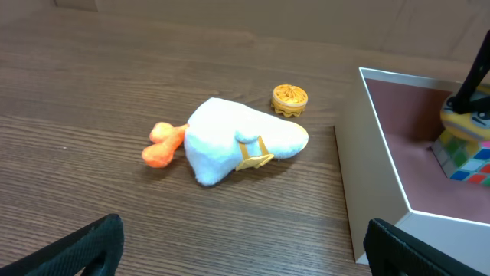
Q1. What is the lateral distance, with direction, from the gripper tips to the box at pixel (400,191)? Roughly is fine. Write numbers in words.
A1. Right eleven centimetres

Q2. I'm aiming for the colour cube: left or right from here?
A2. Right

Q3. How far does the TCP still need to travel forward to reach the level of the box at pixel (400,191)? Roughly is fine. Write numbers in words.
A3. Six centimetres

